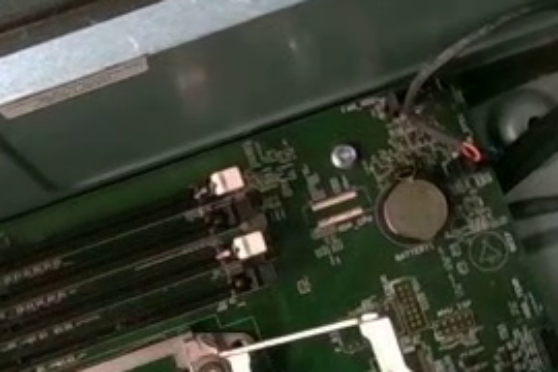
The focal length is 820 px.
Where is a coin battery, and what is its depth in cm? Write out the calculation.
Position in the image: (408, 207)
Edge pixels: (379, 210), (449, 210)
Span in pixels = 449 - 379 = 70 px
Physical span ≈ 2.2 cm
Distance = focal length * physical span / span in pixels = 820 * 2.2 / 70 = 25.8 cm
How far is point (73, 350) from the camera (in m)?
0.260
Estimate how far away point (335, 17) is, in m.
0.167
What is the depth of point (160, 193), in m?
0.264
